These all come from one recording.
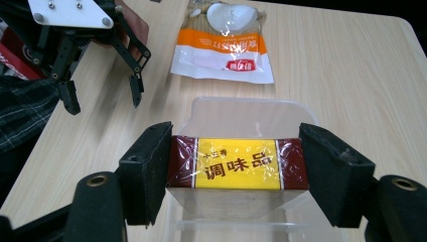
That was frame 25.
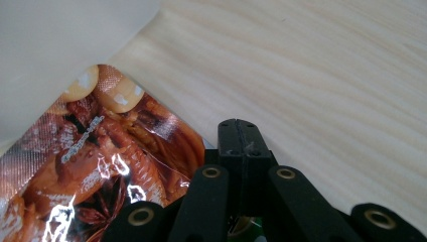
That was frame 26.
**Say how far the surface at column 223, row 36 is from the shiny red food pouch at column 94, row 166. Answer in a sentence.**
Taking depth into account, the surface at column 223, row 36 and the shiny red food pouch at column 94, row 166 are 0.111 metres apart.

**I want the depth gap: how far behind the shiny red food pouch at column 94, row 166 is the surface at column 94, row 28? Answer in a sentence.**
In this image, the surface at column 94, row 28 is behind the shiny red food pouch at column 94, row 166 by roughly 0.054 metres.

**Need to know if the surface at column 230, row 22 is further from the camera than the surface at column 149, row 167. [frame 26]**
Yes.

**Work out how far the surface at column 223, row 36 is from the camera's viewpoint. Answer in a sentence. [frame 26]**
From the lens, the surface at column 223, row 36 is about 0.148 metres away.

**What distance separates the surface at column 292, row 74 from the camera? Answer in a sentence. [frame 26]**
From where the picture was taken, the surface at column 292, row 74 is about 0.140 metres away.

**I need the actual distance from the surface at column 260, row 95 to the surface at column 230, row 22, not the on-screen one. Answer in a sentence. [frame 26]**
The surface at column 230, row 22 lies at a distance from the surface at column 260, row 95 of about 0.060 metres.

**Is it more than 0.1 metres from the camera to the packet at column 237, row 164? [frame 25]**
No.

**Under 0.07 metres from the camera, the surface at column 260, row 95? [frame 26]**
No.

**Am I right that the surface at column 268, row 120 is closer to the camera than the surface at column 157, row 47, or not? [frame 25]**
Yes.

